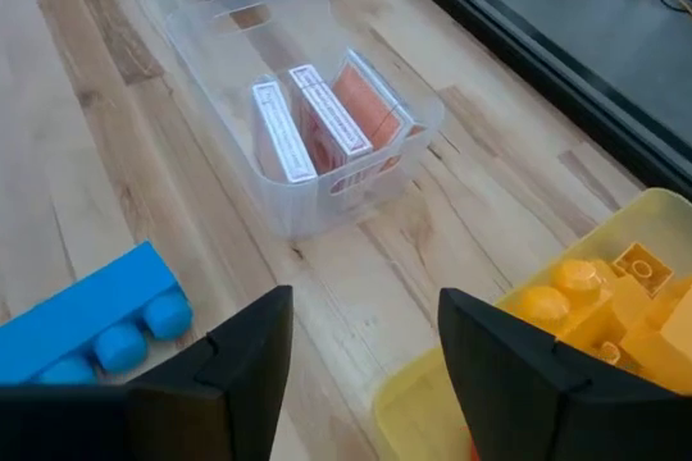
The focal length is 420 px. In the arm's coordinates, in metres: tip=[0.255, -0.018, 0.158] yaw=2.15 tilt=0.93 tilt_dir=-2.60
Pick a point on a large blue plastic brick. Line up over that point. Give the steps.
Large blue plastic brick: pixel (78, 332)
Spot straight below the gripper: (331, 416)
Offset right in the picture ≈ -0.150 m
Offset up in the picture ≈ 0.039 m
Picture right, in the arm's axes = (cos(yaw), sin(yaw)) = (cos(2.15), sin(2.15)) = (-0.547, 0.837)
Picture up, in the arm's axes = (-sin(yaw), cos(yaw)) = (-0.837, -0.547)
Move = offset right × picture right + offset up × picture up = -0.150 × (-0.547, 0.837) + 0.039 × (-0.837, -0.547) = (0.049, -0.147) m
New position = tip + move = (0.255, -0.018) + (0.049, -0.147) = (0.304, -0.165) m
Length of the move = √(0.049² + (-0.147)²) = 0.155 m
Already lined up (within 0.02 m)? 0.155 ≥ 0.02, so no
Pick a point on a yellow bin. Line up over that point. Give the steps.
Yellow bin: pixel (418, 414)
Spot straight below the gripper: (331, 416)
Offset right in the picture ≈ 0.055 m
Offset up in the picture ≈ 0.001 m
Picture right, in the arm's axes = (cos(yaw), sin(yaw)) = (cos(2.15), sin(2.15)) = (-0.547, 0.837)
Picture up, in the arm's axes = (-sin(yaw), cos(yaw)) = (-0.837, -0.547)
Move = offset right × picture right + offset up × picture up = 0.055 × (-0.547, 0.837) + 0.001 × (-0.837, -0.547) = (-0.031, 0.045) m
New position = tip + move = (0.255, -0.018) + (-0.031, 0.045) = (0.224, 0.027) m
Length of the move = √((-0.031)² + 0.045²) = 0.055 m
Already lined up (within 0.02 m)? 0.055 ≥ 0.02, so no
